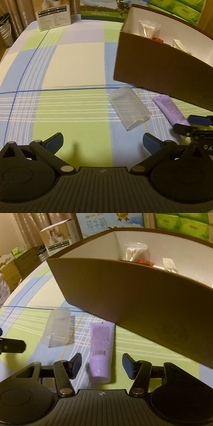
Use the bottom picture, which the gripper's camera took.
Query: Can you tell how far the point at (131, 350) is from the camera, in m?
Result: 0.18 meters
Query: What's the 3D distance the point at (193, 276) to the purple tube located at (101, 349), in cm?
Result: 28 centimeters
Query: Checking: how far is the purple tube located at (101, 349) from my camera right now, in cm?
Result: 14 centimeters
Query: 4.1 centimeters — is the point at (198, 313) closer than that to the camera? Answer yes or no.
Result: No
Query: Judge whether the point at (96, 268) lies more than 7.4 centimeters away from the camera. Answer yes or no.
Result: Yes
